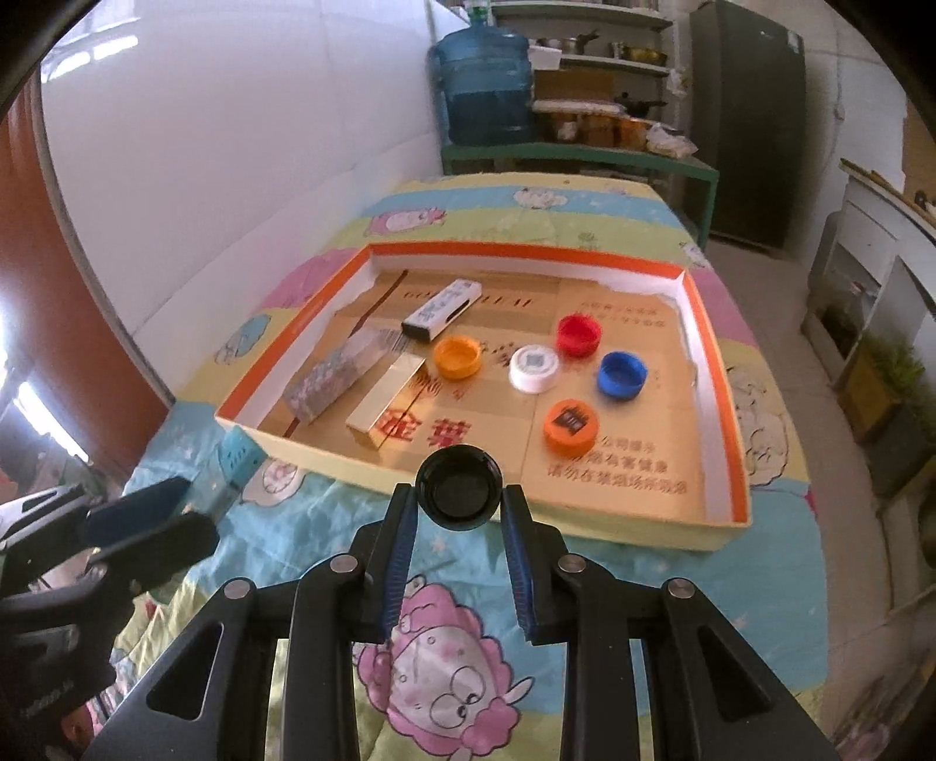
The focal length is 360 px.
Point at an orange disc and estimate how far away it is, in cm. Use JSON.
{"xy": [570, 426], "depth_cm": 18.0}
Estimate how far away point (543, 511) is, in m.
0.142
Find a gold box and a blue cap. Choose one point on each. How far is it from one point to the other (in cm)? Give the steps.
Gold box: pixel (404, 381), depth ≈ 20.7 cm
Blue cap: pixel (622, 373), depth ≈ 20.9 cm
Gap across the image ≈ 13.3 cm
Depth gap = 20.9 − 20.7 = 0.2 cm
Distance = √(gap across the image² + depth gap²) = √(13.3² + 0.2²) = 13.3 cm
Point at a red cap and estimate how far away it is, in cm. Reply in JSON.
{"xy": [577, 334], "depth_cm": 23.4}
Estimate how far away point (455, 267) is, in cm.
31.9
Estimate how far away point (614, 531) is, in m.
0.141
